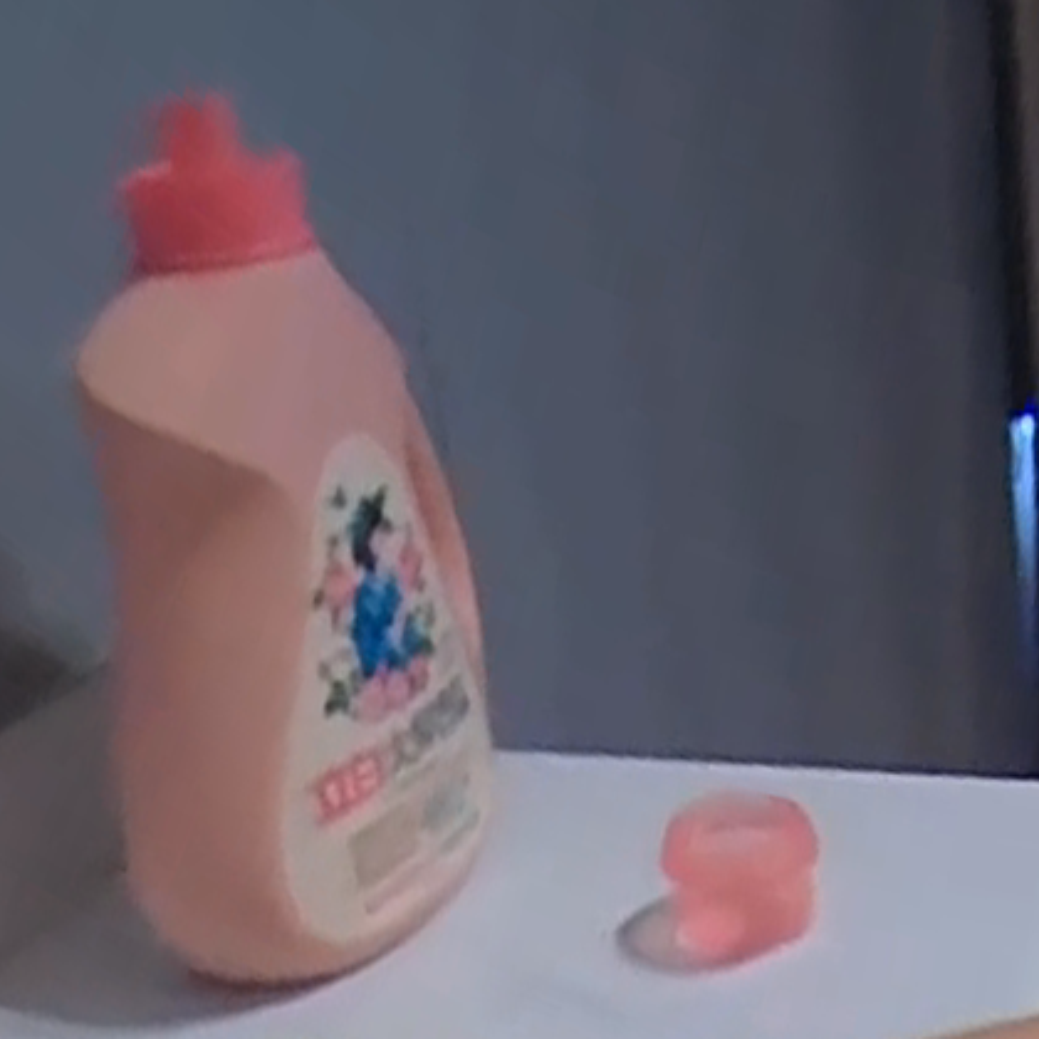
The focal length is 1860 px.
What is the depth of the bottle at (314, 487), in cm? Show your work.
Edge pixels: (213, 94), (298, 981)
Physical span ~ 24.8 cm
Span in the image = sqrt((298 - 213)**2 + (981 - 94)**2) = 891 px
Distance = focal length * physical span / span in the image = 1860 * 24.8 / 891 = 51.8 cm
